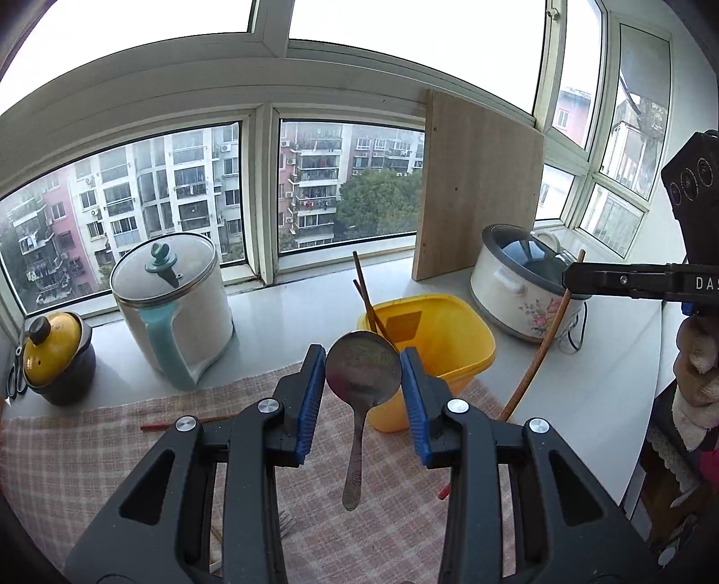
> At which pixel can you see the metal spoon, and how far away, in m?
[361, 395], 0.108 m
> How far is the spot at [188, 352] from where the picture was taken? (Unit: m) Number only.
0.300
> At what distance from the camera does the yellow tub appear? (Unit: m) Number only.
0.372
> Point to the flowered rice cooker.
[524, 284]
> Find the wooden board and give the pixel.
[476, 189]
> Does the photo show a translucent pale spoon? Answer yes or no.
No
